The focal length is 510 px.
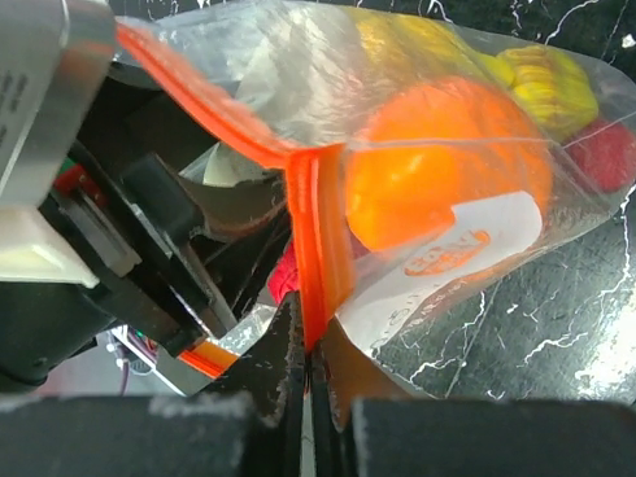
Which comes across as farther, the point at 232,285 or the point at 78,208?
the point at 232,285

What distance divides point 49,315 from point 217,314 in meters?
0.050

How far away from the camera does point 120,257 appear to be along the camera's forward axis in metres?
0.120

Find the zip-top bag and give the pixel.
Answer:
(283, 55)

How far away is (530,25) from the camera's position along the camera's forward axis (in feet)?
0.971

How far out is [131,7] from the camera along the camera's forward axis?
1.638ft

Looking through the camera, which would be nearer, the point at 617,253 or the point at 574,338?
the point at 617,253

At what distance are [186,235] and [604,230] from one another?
26.0cm

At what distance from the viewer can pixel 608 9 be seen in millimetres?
273

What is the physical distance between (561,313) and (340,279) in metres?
0.243

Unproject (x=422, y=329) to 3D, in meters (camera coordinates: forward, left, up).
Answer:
(0.369, -0.076, -0.066)

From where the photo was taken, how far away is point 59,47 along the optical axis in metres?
0.079

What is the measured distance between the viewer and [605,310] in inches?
11.66

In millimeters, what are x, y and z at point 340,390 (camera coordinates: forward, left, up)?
(80, -4, -24)

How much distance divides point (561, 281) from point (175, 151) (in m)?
0.240

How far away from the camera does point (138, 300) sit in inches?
5.49

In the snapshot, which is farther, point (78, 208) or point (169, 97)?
point (169, 97)

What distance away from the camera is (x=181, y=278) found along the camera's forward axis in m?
0.154
